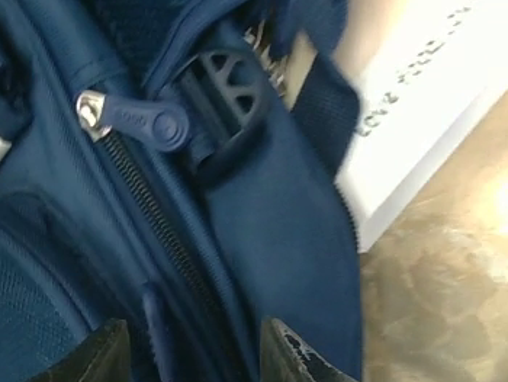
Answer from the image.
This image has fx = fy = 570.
Lateral offset direction of the bag seen at (64, 70) relative to the TCP: left or right? Use a full sentence.
The bag seen at (64, 70) lies to the gripper's left.
What's the z-distance of the bag seen at (64, 70) from the camera? Use a full sentence.
From the lens, the bag seen at (64, 70) is about 18.3 centimeters away.
